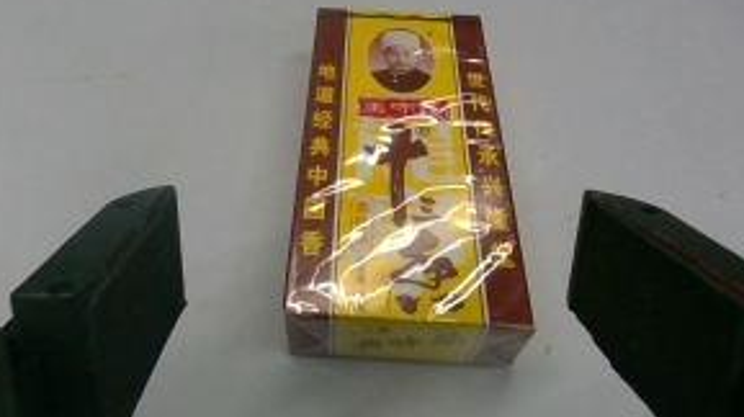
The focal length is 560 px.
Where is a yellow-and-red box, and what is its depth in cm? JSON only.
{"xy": [408, 276], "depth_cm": 13.5}
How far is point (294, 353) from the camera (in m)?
0.147
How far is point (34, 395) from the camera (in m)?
0.066
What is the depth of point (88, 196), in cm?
17.8
